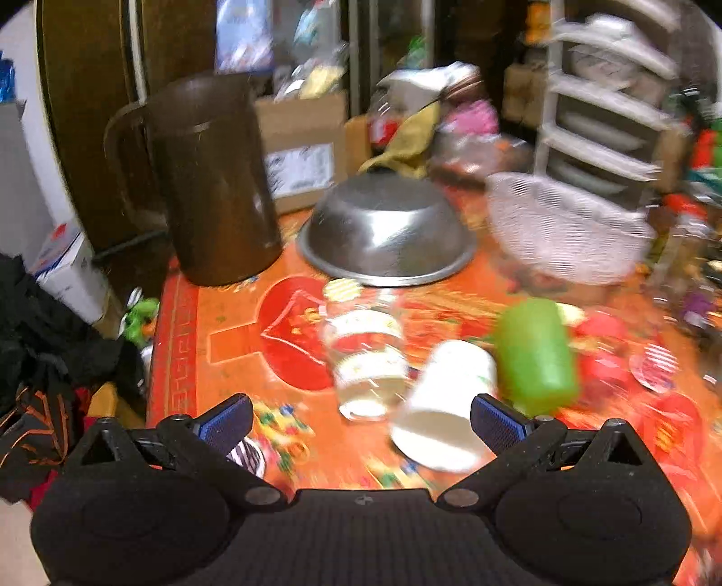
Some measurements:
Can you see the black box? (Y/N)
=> N.
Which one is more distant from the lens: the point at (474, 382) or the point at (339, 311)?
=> The point at (339, 311).
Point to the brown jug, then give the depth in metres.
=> (212, 185), 0.332 meters
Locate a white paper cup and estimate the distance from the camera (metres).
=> (445, 401), 0.195 meters
